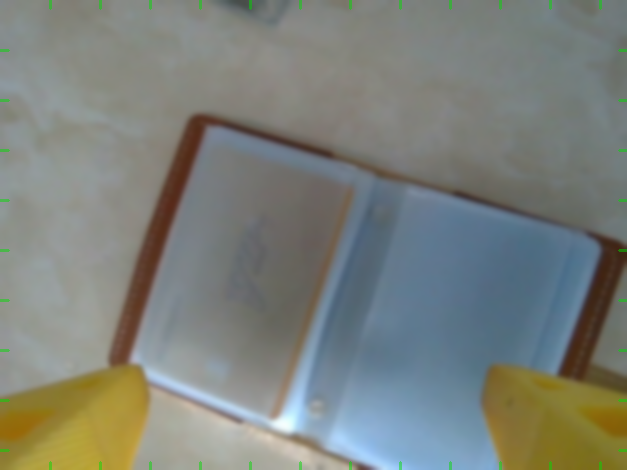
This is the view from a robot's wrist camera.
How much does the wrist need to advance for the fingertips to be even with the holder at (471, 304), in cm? 3.5 centimeters
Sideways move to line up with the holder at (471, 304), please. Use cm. Right: 5.1 centimeters
